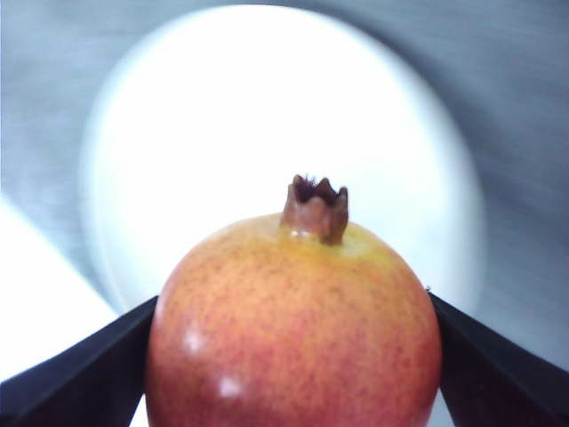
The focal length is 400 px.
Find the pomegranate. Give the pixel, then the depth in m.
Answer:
(292, 329), 0.079 m

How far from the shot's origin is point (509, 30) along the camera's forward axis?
17.3cm

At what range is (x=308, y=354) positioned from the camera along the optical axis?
7.8 centimetres

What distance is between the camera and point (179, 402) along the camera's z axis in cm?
8.1

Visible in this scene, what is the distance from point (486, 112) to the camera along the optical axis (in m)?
0.18

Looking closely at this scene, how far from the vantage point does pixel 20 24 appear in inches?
10.60

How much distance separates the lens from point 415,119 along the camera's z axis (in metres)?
0.18

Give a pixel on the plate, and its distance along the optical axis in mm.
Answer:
(266, 107), 214 mm

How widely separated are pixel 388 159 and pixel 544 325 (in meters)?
0.10

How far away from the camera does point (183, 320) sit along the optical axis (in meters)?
0.09

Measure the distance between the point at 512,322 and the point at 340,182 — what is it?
0.340 ft

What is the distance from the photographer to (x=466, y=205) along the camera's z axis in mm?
189

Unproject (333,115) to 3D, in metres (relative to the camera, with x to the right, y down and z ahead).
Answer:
(0.020, -0.047, 0.196)

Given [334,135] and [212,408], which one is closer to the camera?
[212,408]

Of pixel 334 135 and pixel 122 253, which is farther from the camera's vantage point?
pixel 122 253

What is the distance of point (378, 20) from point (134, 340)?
0.17 meters

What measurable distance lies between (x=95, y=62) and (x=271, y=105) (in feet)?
0.41

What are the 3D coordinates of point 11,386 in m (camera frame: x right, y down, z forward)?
(-0.052, 0.032, 0.074)

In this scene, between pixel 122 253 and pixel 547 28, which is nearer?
pixel 547 28
